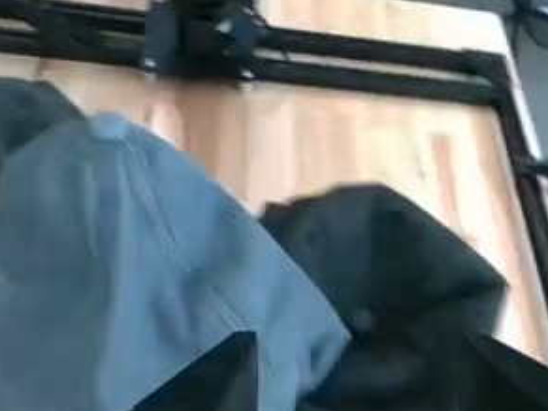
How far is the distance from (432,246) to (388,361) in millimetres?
86

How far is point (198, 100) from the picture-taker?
692mm

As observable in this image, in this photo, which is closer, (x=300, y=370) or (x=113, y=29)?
(x=300, y=370)

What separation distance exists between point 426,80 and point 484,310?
1.481 feet

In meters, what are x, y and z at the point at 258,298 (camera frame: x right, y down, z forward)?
(-0.007, 0.044, 0.286)

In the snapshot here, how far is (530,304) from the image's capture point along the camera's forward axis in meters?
0.598

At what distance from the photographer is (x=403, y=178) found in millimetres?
672

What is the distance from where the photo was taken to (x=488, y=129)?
735 millimetres

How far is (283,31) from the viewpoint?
0.754 m

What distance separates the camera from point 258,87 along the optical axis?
2.362 feet

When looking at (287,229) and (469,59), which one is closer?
(287,229)

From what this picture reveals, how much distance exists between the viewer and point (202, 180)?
312mm

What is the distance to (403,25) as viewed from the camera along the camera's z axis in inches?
32.05

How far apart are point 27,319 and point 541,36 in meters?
2.352

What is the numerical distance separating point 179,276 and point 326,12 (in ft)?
1.970

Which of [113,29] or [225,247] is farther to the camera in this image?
[113,29]

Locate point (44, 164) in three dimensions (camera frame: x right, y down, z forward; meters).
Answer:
(-0.104, -0.018, 0.284)

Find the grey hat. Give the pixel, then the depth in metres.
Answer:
(127, 268), 0.276 metres
